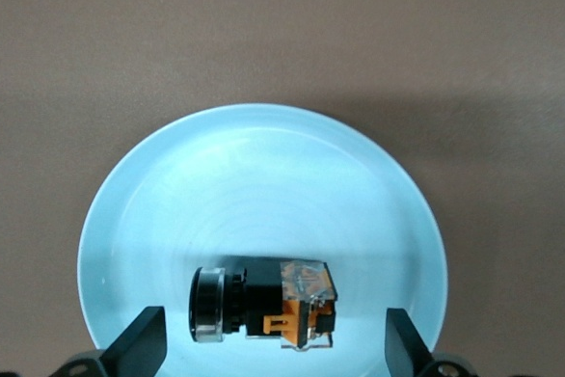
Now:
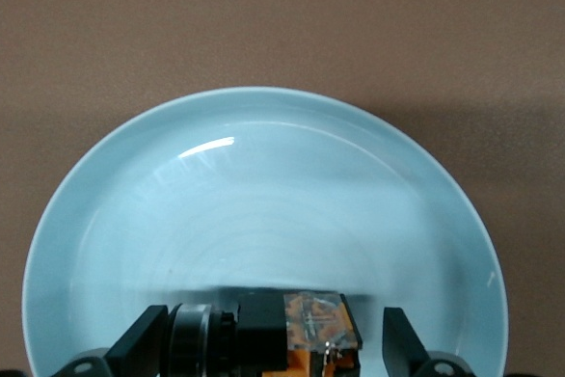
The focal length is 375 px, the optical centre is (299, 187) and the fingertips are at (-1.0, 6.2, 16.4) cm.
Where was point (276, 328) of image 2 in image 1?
[274, 285]
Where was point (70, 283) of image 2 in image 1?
[112, 250]
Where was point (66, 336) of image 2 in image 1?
[109, 290]
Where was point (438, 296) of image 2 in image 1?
[398, 265]
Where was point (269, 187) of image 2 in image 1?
[270, 179]
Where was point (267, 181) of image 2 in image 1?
[268, 174]
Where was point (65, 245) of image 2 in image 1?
[109, 221]
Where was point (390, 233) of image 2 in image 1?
[362, 217]
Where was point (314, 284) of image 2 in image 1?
[303, 254]
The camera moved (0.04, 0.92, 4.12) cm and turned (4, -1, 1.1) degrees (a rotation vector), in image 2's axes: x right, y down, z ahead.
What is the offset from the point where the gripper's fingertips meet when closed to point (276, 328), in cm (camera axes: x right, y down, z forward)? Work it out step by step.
Same point in image 1: (274, 285)
Lens distortion: small, but there's too little parallax to triangulate reliably
Estimated depth ≈ 13.0 cm
Right of the camera = (x - centre x) × depth / focal length = (276 - 299) × 13.0 / 375 = -0.8 cm
Down from the camera = (y - centre y) × depth / focal length = (328 - 187) × 13.0 / 375 = 4.9 cm
Offset = (right, down, depth) - fingertips = (-0.8, 4.9, 13.0) - (-1.0, 6.2, 16.4) = (0.2, -1.3, -3.4) cm
Between the fingers? maybe
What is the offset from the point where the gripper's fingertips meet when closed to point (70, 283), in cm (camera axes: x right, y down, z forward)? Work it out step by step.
Same point in image 1: (112, 250)
Lens distortion: small
With the camera's turn undone = (112, 250) rotated by (-4, 1, -1.1) degrees = (119, 280)
Parallax in x = 119 - 70 = 49 px
Pixels from centre = 119 - 299 = -180 px
Depth = (focal length × move right - pixels from centre × move ahead) / parallax = (375 × 0.04 - (-180) × 4.12) / 49 = (15 - (-741.6)) / 49 = 756.6 / 49 = 15.4 cm
Right of the camera = (x - centre x) × depth / focal length = (70 - 299) × 15.4 / 375 = -9.4 cm
Down from the camera = (y - centre y) × depth / focal length = (283 - 187) × 15.4 / 375 = 3.9 cm
Offset = (right, down, depth) - fingertips = (-9.4, 3.9, 15.4) - (-1.0, 6.2, 16.4) = (-8.4, -2.3, -1.0) cm
Between the fingers? no
